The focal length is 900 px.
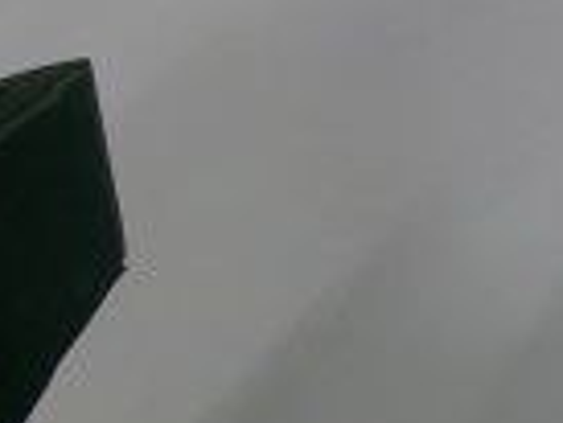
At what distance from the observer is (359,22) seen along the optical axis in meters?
0.155

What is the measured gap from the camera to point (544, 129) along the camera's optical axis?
0.456 feet

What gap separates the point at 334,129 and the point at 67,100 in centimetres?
6.4

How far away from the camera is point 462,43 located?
0.489ft

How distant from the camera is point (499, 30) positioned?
14.8cm

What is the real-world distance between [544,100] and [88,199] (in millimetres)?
79

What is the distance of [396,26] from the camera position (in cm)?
15.4

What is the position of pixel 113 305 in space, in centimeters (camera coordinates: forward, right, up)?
(14.3, -2.4, -1.4)

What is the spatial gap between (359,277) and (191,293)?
2.5cm

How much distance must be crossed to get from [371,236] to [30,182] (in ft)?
0.212

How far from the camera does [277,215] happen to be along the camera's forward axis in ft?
0.471

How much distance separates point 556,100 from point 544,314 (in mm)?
36

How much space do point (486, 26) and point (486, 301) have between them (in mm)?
50

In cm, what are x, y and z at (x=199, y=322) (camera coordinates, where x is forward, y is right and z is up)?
(13.9, -1.1, -1.6)

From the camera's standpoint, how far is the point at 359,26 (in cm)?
15.5

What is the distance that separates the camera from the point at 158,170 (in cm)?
15.2

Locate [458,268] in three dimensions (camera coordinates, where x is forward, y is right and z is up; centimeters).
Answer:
(13.3, 2.7, -0.9)

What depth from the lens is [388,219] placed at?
13.9 cm
